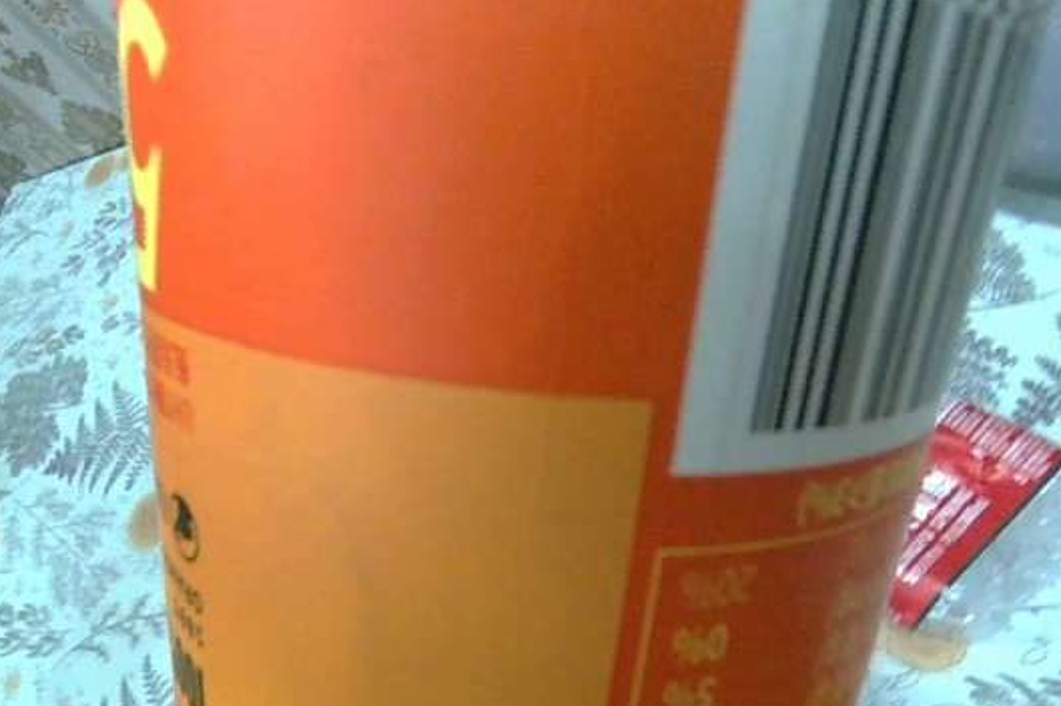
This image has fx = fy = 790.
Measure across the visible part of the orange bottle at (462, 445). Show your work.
True size ≈ 5.1 cm
Edge pixels: (155, 445), (925, 445)
Size in the image = 925 - 155 = 770 px
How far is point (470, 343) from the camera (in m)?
0.040
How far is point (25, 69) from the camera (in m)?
0.678
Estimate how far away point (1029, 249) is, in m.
0.340
